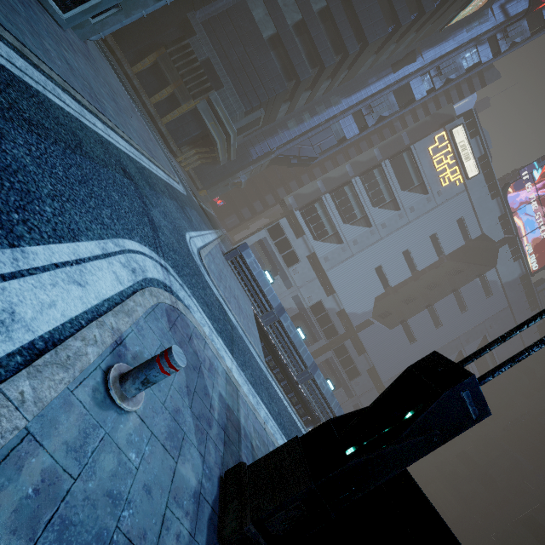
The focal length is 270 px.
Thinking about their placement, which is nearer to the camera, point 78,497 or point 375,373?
point 78,497

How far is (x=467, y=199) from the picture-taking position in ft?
165

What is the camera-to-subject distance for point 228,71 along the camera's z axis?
2631 cm

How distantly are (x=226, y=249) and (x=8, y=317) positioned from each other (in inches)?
1033

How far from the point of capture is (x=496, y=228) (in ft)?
171

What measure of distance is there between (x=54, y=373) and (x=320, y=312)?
163 ft

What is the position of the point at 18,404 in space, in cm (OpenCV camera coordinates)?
(-150, 78, 160)

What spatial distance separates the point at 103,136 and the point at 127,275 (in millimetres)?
4898

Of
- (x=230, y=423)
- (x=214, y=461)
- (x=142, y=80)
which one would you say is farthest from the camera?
(x=142, y=80)

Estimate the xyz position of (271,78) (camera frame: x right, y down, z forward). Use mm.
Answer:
(-126, -19118, 26891)

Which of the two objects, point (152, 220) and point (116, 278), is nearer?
point (116, 278)

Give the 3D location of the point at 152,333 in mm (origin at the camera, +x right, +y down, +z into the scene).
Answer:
(-1604, 817, 3654)

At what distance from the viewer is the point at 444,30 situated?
3700cm

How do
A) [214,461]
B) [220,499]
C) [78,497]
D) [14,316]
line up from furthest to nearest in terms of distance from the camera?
1. [214,461]
2. [220,499]
3. [14,316]
4. [78,497]

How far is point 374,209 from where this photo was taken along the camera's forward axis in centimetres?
4816

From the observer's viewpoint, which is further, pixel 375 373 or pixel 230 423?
pixel 375 373

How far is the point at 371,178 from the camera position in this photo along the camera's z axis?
47.8 meters

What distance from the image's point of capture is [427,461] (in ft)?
185

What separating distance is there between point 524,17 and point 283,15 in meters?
41.3

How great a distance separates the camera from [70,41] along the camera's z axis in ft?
30.1

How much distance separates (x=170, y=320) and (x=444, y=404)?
3852 mm

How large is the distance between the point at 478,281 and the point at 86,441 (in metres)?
66.1

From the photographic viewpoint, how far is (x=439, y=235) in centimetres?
5075
